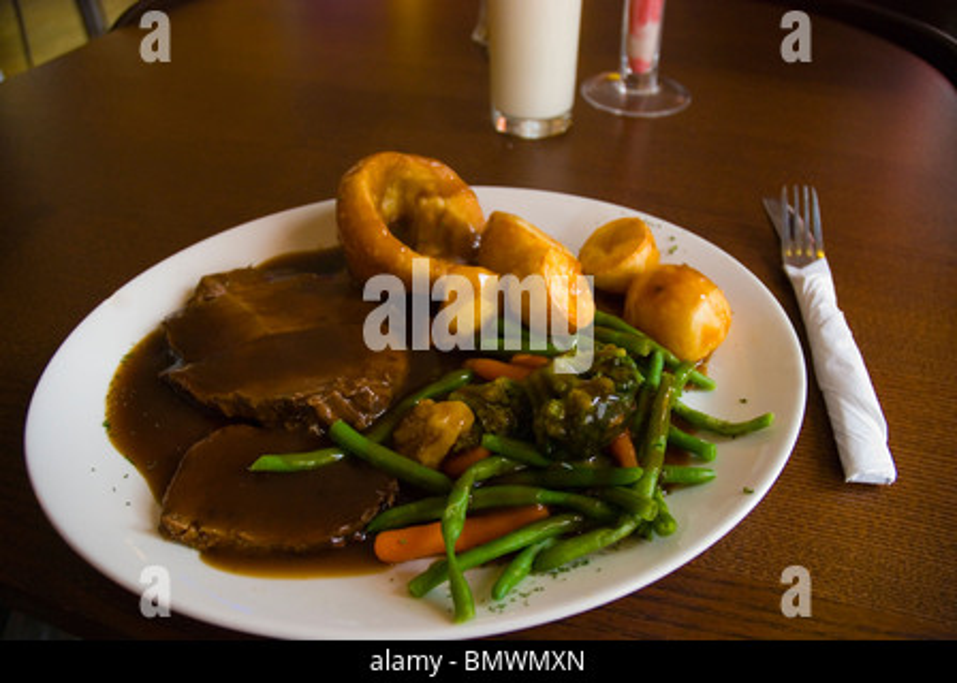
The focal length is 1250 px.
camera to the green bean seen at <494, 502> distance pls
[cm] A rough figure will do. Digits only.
49
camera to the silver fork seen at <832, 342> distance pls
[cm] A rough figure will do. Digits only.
57
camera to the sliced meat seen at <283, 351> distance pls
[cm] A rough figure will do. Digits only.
56
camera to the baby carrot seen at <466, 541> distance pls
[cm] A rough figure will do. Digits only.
48
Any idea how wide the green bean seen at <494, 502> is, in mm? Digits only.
8
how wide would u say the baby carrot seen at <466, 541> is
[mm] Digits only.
13
